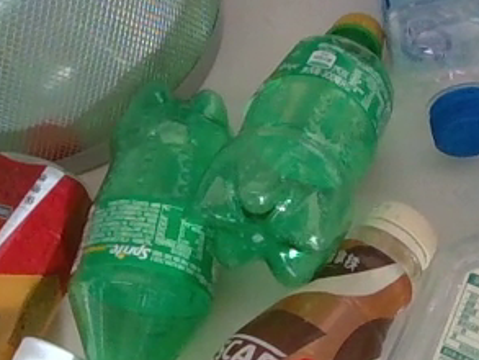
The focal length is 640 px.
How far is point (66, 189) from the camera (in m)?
0.294
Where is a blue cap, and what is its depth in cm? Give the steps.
Location: (466, 113)
Endpoints: (461, 86), (475, 155)
Apparent span = √((475 - 461)² + (155 - 86)²) = 70 px
Physical span ≈ 3.3 cm
Distance from the camera = focal length × physical span / apparent span = 640 × 3.3 / 70 = 30.2 cm
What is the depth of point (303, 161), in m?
0.256
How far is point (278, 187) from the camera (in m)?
0.249
